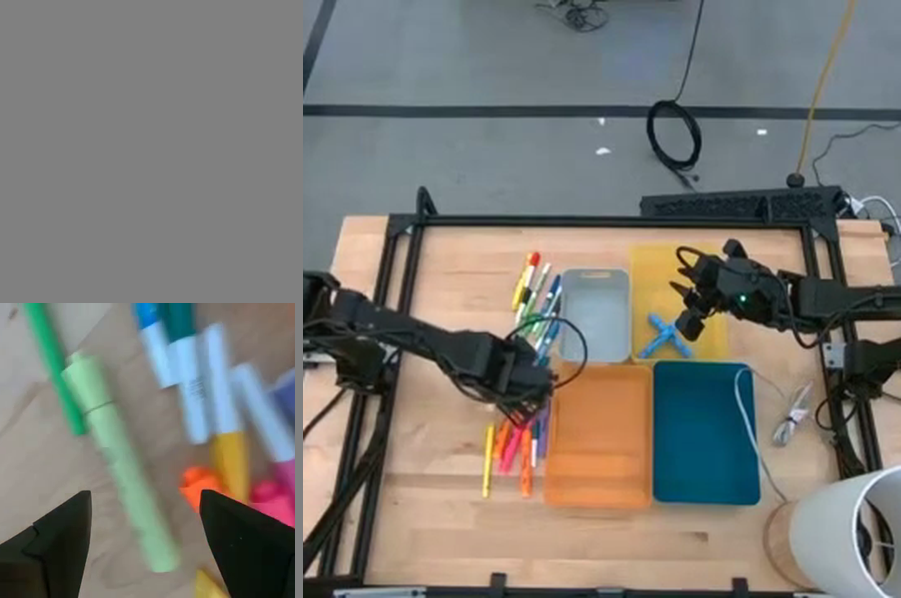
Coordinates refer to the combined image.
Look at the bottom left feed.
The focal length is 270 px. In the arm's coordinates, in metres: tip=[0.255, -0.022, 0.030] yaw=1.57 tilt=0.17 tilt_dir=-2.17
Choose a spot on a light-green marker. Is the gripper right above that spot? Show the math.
Light-green marker: pixel (121, 478)
Where the gripper would land: (147, 469)
Error right in the picture ~ -0.014 m
Error up in the picture ~ -0.005 m
Picture right, in the arm's axes = (cos(yaw), sin(yaw)) = (cos(1.57), sin(1.57)) = (0.001, 1.000)
Picture up, in the arm's axes = (-sin(yaw), cos(yaw)) = (-1.000, 0.001)
Move = error right * picture right + error up * picture up = -0.014 * (0.001, 1.000) + (-0.005) * (-1.000, 0.001) = (0.005, -0.014) m
Target = tip + move = (0.255, -0.022) + (0.005, -0.014) = (0.260, -0.036) m
Distance to move = sqrt(0.005**2 + (-0.014)**2) = 0.015 m
Lined up (within 0.02 m)? 0.015 < 0.02, so yes
